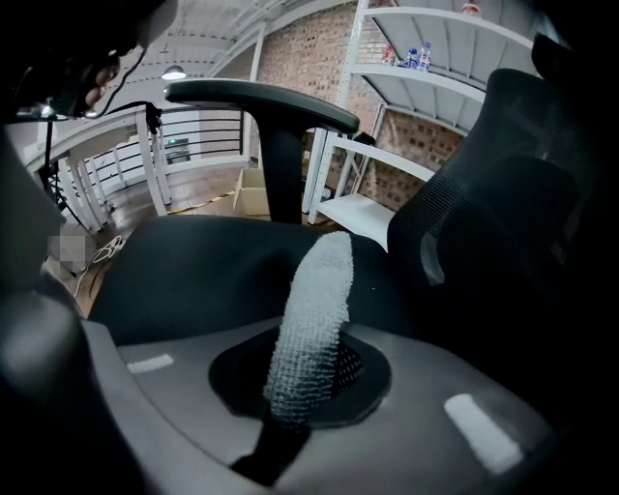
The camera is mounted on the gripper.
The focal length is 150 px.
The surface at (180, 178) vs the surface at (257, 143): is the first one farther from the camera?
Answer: no
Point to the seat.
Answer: (184, 275)
